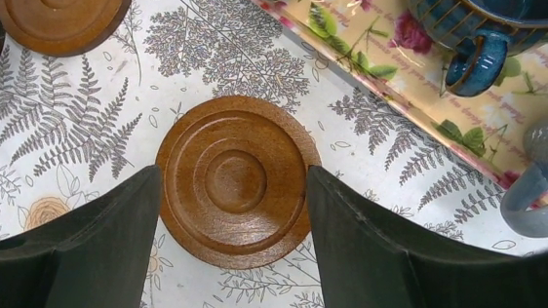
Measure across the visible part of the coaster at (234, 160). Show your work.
Real size ≈ 10.8 cm
Edge pixels: (222, 267), (247, 97)
Size in pixels = √((247 − 222)² + (267 − 97)²) = 172 px
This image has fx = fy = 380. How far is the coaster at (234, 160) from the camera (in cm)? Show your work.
Depth = focal length × real size ÷ size in pixels = 380 × 10.8 ÷ 172 = 23.9 cm
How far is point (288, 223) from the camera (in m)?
0.237
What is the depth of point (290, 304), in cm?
24.3
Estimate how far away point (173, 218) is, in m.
0.248
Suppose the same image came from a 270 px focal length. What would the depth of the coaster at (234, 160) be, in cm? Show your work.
Depth = focal length × real size ÷ size in pixels = 270 × 10.8 ÷ 172 = 17.0 cm
